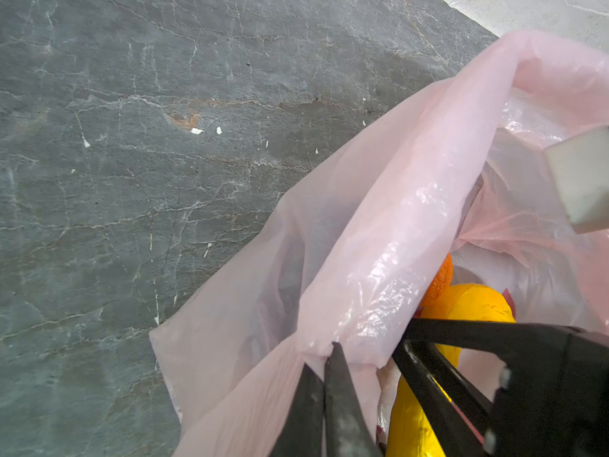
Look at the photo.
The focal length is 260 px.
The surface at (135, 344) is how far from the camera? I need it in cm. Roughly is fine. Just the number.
15
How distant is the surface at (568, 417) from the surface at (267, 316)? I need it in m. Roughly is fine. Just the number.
0.14
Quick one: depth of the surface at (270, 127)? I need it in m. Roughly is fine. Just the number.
0.19
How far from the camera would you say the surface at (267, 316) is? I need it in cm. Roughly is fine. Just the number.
16
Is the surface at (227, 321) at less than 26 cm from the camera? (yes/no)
Yes.
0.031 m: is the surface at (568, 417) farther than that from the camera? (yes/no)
Yes.
